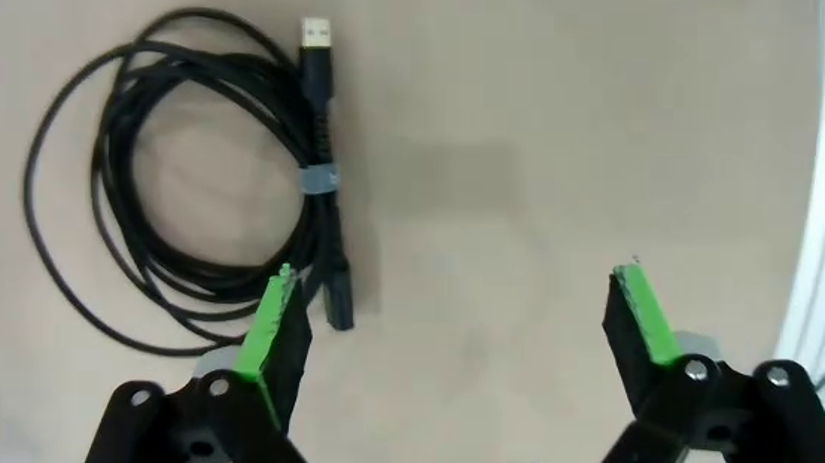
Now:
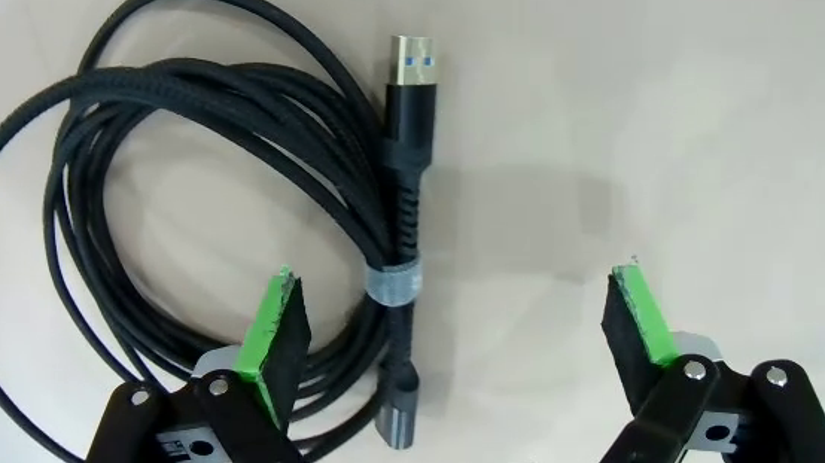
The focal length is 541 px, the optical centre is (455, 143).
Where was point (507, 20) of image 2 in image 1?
[372, 6]
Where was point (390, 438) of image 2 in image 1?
[334, 323]
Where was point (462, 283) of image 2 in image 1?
[371, 191]
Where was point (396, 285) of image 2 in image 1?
[316, 179]
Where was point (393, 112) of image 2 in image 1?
[304, 63]
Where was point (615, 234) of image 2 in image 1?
[472, 142]
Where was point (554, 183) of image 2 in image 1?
[420, 108]
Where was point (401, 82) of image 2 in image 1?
[306, 45]
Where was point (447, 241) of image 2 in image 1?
[356, 160]
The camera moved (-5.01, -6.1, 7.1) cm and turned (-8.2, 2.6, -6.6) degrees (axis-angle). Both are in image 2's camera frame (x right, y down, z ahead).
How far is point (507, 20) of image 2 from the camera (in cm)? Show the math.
In image 1: (372, 6)
Lens distortion: small
Corrected for the turn = (372, 6) rotated by (8.2, -2.6, 6.6) degrees = (364, -92)
Disparity in x = 364 − 507 = -143 px
Pixels from centre = 364 − 455 = -91 px
Depth = (focal length × move right − pixels from centre × move ahead) ÷ disparity = (541 × (-5.01) − (-91) × 7.1) ÷ (-143) = (-2710.41 − (-646.1)) ÷ (-143) = -2064.31 ÷ (-143) = 14.4 cm
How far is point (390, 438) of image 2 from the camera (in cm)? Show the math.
In image 1: (334, 323)
Lens distortion: too large to triangulate
Depth by eye ≈ 16.6 cm
